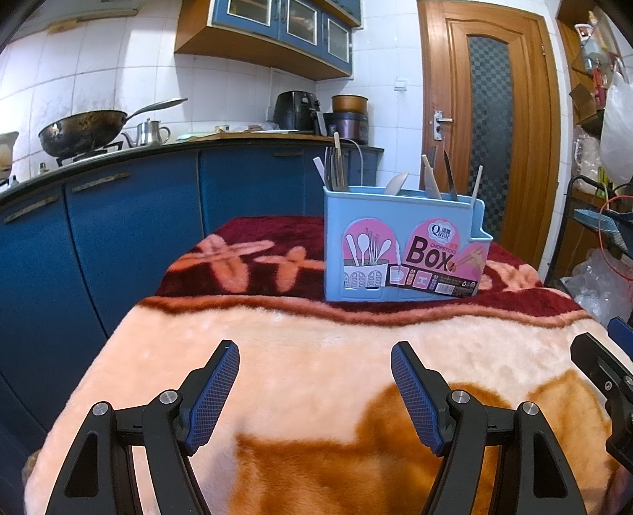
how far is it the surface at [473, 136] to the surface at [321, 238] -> Close to 51.4 in.
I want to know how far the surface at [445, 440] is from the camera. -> Around 2.1 in.
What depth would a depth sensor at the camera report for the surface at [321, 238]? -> It's roughly 16.7 in from the lens.
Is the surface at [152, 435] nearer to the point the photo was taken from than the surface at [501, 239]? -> yep
